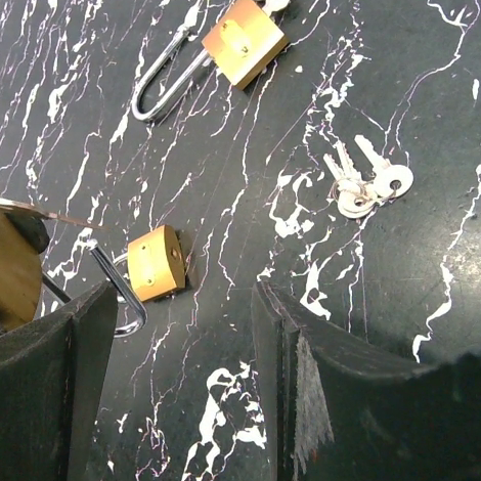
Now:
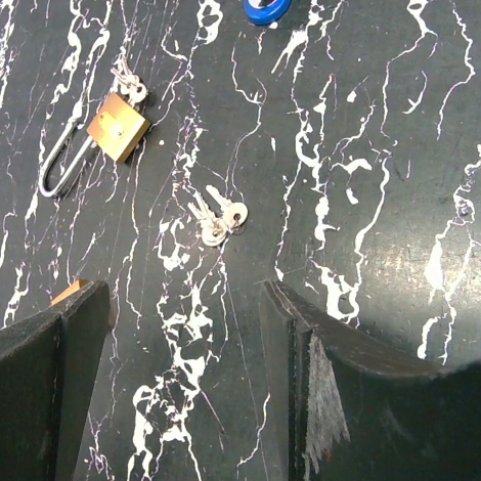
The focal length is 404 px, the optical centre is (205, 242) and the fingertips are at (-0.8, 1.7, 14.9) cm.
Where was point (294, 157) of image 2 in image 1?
out of view
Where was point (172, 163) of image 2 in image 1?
[310, 98]
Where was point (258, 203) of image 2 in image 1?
[432, 170]
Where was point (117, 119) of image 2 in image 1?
[245, 30]
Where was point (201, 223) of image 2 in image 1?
[339, 184]
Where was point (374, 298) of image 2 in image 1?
out of view
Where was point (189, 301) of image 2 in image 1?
[303, 281]
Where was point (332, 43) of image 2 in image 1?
out of view
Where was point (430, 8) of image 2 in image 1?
out of view
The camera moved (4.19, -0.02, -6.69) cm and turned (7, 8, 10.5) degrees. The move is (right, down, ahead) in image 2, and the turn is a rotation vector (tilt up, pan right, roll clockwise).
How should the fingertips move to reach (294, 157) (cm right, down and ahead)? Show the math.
Match in image 1: out of view, so can't triangulate
Depth by eye ≈ 27.9 cm
Right of the camera = (x - centre x) · depth / focal length = (294 - 205) · 27.9 / 404 = 6.1 cm
Down from the camera = (y - centre y) · depth / focal length = (157 - 242) · 27.9 / 404 = -5.9 cm
Offset = (right, down, depth) - fingertips = (6.1, -5.9, 27.9) - (-0.8, 1.7, 14.9) = (6.9, -7.6, 13.0) cm
Is that point where the fingertips would close? no
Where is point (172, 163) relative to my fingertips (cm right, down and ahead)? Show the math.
Match in image 1: (310, 98)
Lens distortion: small
Corrected for the turn = (310, 98) rotated by (-7, -8, -10.5) degrees = (227, 143)
Disparity in x = 227 - 172 = 55 px
Pixels from centre = 227 - 205 = 22 px
Depth = (focal length · move right - pixels from centre · move ahead) / disparity = (404 · 4.19 - 22 · (-6.69)) / 55 = (1692.76 - (-147.18)) / 55 = 1839.94 / 55 = 33.5 cm
Right of the camera = (x - centre x) · depth / focal length = (172 - 205) · 33.5 / 404 = -2.7 cm
Down from the camera = (y - centre y) · depth / focal length = (163 - 242) · 33.5 / 404 = -6.6 cm
Offset = (right, down, depth) - fingertips = (-2.7, -6.6, 33.5) - (-0.8, 1.7, 14.9) = (-1.9, -8.3, 18.6) cm
Is that point where the fingertips would close? no
